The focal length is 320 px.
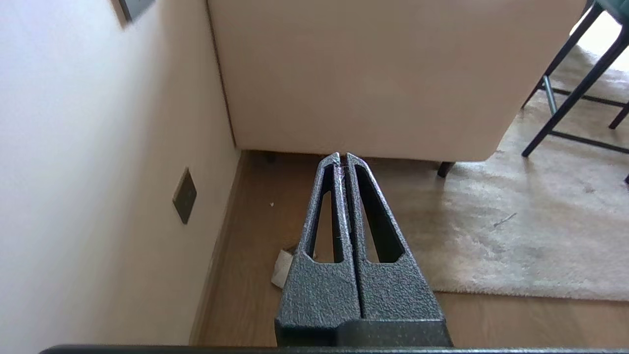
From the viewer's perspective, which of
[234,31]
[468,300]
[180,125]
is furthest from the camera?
[468,300]

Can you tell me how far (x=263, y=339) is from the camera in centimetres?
82.1

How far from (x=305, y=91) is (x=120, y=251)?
606 millimetres

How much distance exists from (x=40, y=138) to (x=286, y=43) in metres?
0.593

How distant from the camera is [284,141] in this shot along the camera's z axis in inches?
40.03

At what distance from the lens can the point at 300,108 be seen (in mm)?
918

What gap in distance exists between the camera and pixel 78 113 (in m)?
0.342

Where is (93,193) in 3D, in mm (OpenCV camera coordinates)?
(-256, 12, 373)

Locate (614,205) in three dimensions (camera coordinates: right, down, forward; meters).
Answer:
(1.083, 0.082, 1.148)

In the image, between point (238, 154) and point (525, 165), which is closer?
point (238, 154)

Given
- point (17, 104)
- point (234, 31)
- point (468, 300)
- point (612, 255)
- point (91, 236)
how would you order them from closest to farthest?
point (17, 104) → point (91, 236) → point (234, 31) → point (468, 300) → point (612, 255)

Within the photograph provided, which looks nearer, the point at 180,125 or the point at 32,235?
the point at 32,235

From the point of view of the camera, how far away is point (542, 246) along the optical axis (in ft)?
3.358

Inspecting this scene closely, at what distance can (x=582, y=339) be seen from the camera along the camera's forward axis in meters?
0.852

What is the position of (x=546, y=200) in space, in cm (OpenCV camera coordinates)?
(84.3, 6.3, 115.2)

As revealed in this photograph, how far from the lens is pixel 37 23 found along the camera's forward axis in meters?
0.287

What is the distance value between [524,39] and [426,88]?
0.238 metres

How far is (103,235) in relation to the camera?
0.397m

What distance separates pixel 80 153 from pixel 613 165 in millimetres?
1738

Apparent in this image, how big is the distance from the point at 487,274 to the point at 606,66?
2.545ft

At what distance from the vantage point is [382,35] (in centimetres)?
75.1

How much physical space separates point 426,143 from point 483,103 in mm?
191

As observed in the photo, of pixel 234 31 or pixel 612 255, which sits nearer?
pixel 234 31
